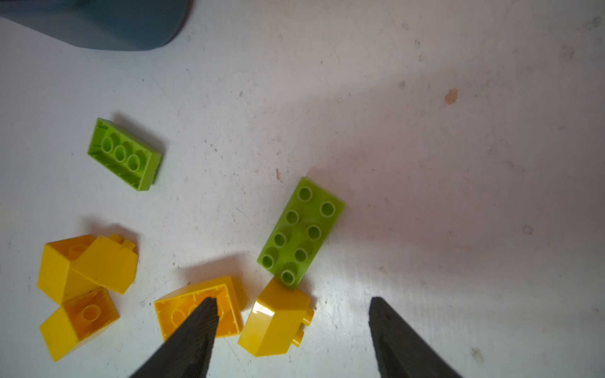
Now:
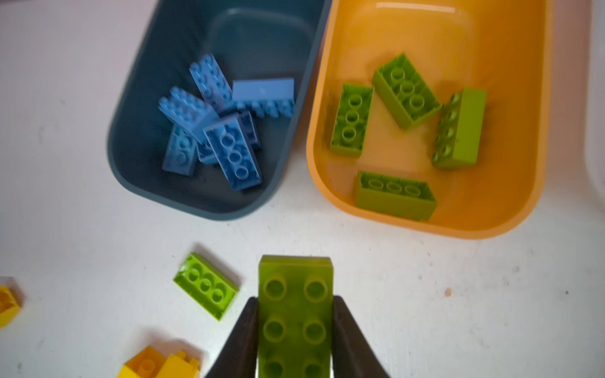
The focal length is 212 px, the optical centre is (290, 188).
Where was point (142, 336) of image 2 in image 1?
[81, 226]
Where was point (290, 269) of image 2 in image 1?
moved
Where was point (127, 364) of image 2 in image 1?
[50, 244]
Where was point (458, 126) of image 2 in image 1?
out of view
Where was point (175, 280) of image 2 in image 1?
[90, 153]
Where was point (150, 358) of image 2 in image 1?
[85, 243]
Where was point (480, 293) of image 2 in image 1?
[513, 84]
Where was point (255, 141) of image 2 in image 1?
out of view
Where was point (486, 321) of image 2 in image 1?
[521, 129]
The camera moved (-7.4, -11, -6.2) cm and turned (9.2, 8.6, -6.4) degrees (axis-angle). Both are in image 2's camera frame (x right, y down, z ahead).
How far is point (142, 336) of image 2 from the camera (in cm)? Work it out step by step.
Match in image 1: (81, 226)
Lens distortion: small, but non-square pixels can throw off triangulation
Depth by eye ≈ 22.8 cm
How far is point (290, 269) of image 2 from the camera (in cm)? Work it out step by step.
Match in image 1: it moved, so can't triangulate
Depth by eye ≈ 8.5 cm
